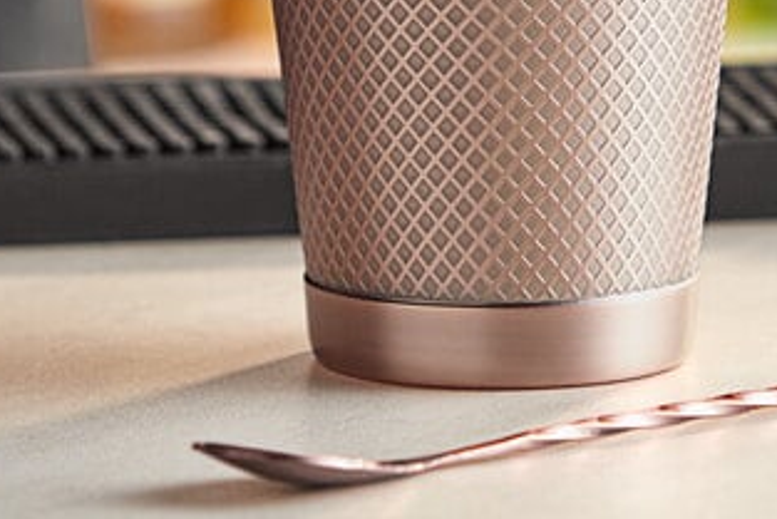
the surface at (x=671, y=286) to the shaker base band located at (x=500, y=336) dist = 3.0 cm.
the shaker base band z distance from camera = 82.1 cm.
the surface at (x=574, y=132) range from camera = 80.9 cm.
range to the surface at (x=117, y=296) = 88.2 cm.
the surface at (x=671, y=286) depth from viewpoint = 82.9 cm.
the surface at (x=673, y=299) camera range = 83.0 cm.
